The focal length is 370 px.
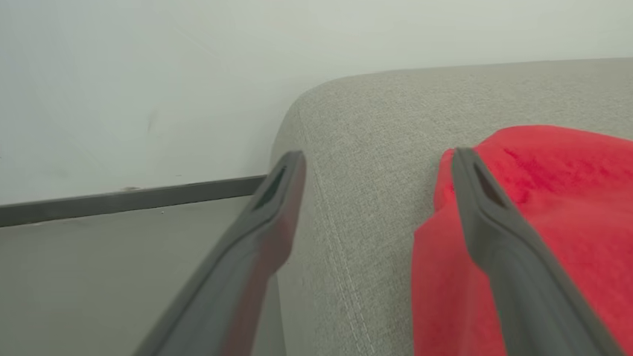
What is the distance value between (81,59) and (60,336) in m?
0.426

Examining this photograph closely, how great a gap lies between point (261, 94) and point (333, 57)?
0.147 metres

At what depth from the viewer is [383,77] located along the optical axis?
447mm

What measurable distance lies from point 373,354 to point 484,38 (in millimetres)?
658

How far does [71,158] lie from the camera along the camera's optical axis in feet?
2.327

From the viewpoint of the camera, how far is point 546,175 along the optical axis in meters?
0.190

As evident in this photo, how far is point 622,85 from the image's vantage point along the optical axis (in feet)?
1.261

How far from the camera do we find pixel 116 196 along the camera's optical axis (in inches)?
30.36

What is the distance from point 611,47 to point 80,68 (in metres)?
1.019

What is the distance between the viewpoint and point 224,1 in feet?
1.912

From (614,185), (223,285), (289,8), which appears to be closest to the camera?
(223,285)

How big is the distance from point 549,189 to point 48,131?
2.510 ft

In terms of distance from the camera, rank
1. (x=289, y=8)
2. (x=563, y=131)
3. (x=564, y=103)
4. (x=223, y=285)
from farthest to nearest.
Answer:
(x=289, y=8)
(x=564, y=103)
(x=563, y=131)
(x=223, y=285)

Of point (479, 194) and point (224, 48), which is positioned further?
point (224, 48)

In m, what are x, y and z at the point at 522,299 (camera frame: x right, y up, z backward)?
(0.038, -0.023, -0.064)

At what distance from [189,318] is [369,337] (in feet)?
0.552

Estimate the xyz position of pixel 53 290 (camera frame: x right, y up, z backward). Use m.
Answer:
(-0.434, -0.187, -0.650)

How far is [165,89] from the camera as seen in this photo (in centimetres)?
65.8

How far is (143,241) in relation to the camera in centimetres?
73.0

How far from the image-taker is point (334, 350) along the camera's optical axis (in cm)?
22.9

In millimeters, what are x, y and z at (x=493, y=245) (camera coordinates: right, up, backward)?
(39, -15, -76)

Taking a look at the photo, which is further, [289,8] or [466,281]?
[289,8]

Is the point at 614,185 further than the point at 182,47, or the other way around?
the point at 182,47
